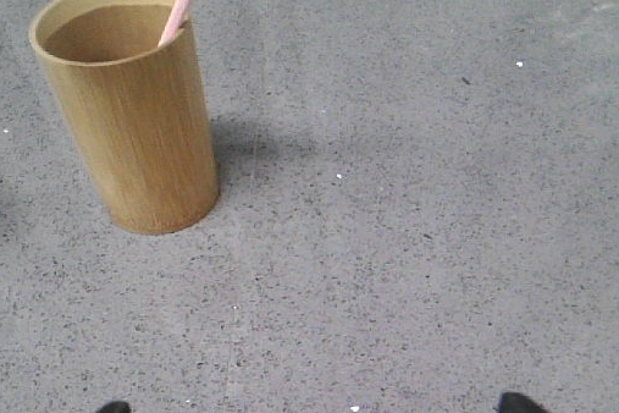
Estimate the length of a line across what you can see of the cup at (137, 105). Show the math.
Real span ≈ 7.9 cm
Opposite edges: (72, 135), (199, 78)
Span in the image = sqrt((199 - 72)^2 + (135 - 78)^2) = 139 px
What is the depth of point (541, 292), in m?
0.375
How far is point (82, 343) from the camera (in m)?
0.351
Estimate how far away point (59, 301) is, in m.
0.369
